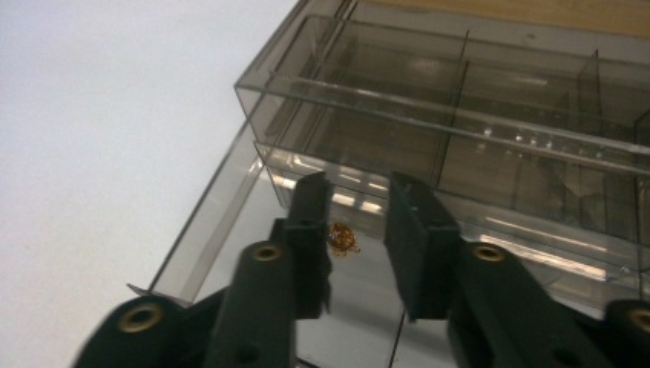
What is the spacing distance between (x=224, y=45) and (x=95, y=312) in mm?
243

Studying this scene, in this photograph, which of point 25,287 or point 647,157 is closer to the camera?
point 647,157

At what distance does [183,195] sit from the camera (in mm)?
229

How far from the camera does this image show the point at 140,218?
222 millimetres

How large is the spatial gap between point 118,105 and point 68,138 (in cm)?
4.7

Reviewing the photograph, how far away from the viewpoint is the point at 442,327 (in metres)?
0.173

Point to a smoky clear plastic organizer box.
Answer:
[462, 115]

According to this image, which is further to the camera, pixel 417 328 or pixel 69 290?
pixel 69 290

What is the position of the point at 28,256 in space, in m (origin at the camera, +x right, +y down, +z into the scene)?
(-0.192, 0.047, 0.214)

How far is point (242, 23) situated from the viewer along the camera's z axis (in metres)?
0.331

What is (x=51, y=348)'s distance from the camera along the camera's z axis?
0.184 m

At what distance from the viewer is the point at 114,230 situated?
0.720 feet

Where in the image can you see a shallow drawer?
(232, 230)

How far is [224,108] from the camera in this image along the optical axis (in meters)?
0.270

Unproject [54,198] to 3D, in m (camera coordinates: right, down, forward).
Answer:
(-0.194, 0.011, 0.237)

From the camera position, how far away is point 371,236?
201 mm

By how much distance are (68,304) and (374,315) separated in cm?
18.0

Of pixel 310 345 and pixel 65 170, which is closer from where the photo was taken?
pixel 310 345

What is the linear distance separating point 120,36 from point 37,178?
173 millimetres
